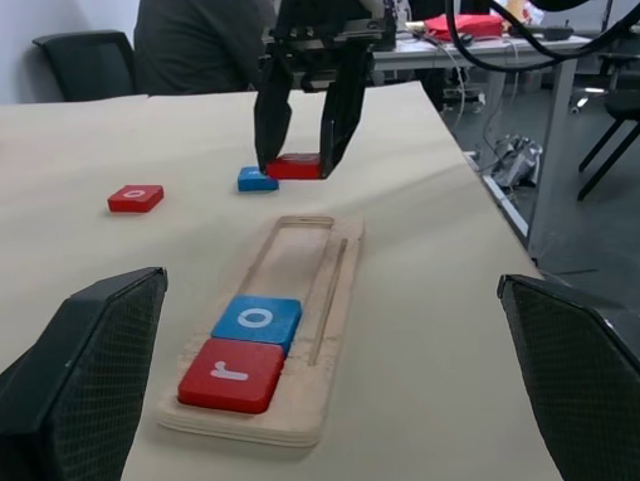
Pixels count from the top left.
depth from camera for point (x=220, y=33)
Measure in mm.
Close to 1036mm.
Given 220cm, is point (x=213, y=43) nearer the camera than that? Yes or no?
Yes
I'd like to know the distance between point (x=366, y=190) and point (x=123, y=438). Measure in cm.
approx 27.1cm
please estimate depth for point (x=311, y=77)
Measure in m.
Its depth is about 0.296m.
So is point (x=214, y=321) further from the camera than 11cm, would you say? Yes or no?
Yes
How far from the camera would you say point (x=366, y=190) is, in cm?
33.2cm.
